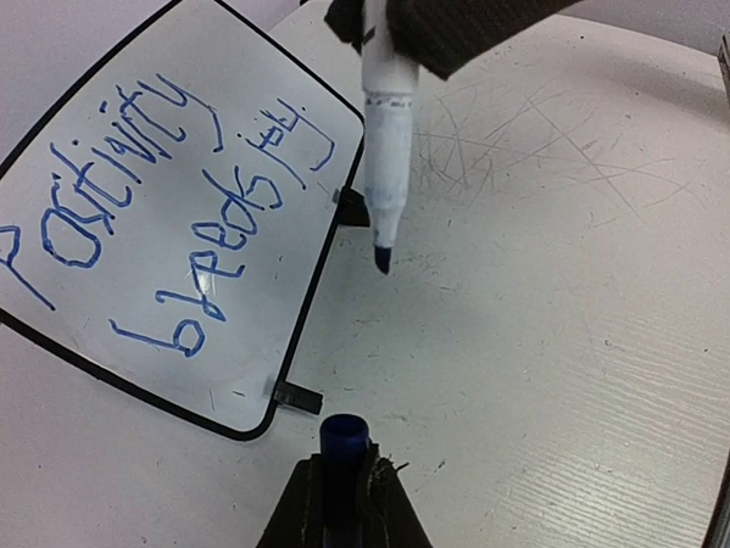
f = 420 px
What distance is pixel (520, 402) from the camera at? [inches] Digits only. Answer: 9.4
Is pixel (442, 54) nearer than 5.5 inches to the camera or not? True or false? Answer: true
distance from camera to pixel (35, 391)? [inches] Digits only. Answer: 12.7
